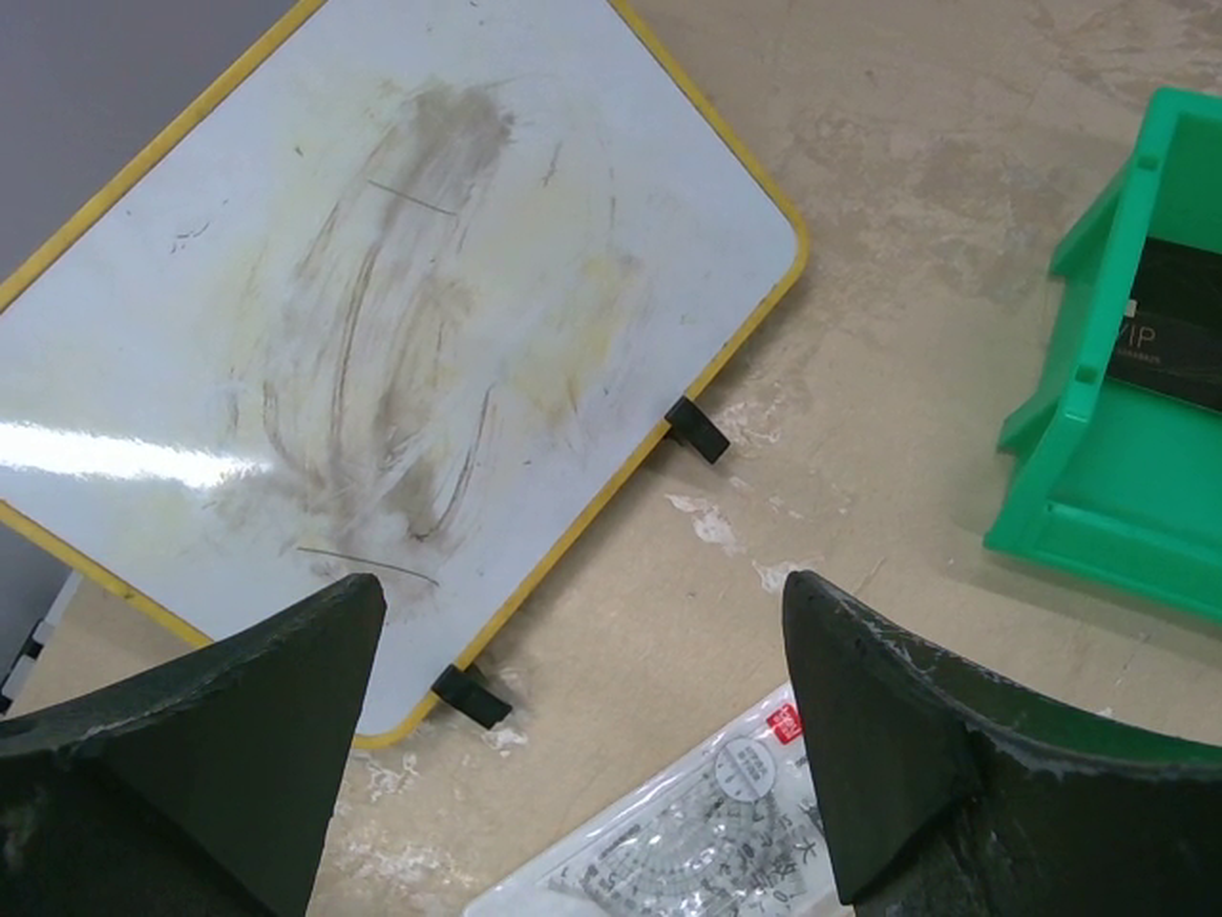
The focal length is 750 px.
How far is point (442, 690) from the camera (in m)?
0.296
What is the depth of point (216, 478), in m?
0.271
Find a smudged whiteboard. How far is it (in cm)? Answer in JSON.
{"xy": [379, 333], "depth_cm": 28.4}
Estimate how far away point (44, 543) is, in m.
0.254
